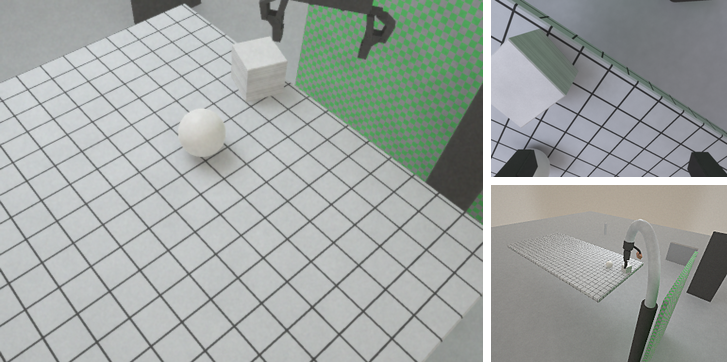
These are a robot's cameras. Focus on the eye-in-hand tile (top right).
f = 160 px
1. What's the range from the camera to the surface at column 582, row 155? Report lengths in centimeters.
That's 23.7 cm.
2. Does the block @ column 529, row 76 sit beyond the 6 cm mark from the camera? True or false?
true
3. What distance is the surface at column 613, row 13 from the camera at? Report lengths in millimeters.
766 mm.
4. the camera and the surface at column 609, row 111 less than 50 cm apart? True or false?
true
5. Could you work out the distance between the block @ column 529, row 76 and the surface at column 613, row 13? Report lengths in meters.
Around 0.736 m.
